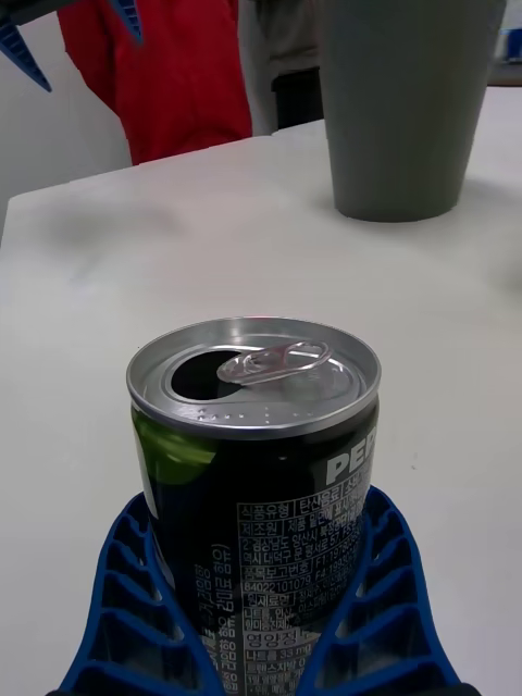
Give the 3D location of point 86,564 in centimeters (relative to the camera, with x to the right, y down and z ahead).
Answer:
(-8.2, 10.3, 20.3)

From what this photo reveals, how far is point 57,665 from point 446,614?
158mm

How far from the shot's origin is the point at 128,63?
1001mm

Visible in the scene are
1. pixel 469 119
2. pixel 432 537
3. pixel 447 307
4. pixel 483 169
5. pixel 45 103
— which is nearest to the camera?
pixel 432 537

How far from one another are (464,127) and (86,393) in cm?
45.3

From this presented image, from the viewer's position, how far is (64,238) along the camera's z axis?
604 millimetres

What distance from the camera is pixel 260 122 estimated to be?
1.636 metres

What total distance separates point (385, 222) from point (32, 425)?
424mm

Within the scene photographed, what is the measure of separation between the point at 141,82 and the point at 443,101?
0.864 m

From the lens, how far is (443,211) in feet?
1.636

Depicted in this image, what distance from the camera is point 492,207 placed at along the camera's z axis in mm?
497

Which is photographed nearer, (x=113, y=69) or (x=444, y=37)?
(x=444, y=37)

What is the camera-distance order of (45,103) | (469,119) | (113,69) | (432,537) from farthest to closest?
(45,103) > (113,69) > (469,119) > (432,537)

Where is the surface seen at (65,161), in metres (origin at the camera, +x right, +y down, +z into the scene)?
(-0.651, -0.649, 1.447)

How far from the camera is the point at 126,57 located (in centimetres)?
99.3

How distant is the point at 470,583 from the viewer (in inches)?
7.09

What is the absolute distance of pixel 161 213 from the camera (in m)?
0.647

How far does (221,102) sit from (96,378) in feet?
3.381

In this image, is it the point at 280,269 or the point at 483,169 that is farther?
the point at 483,169

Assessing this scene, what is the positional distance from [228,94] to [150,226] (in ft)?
2.344

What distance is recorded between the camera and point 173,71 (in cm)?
101.8

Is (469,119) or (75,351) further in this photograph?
(469,119)

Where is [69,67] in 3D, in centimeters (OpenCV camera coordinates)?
(-58.2, -88.1, 131.2)
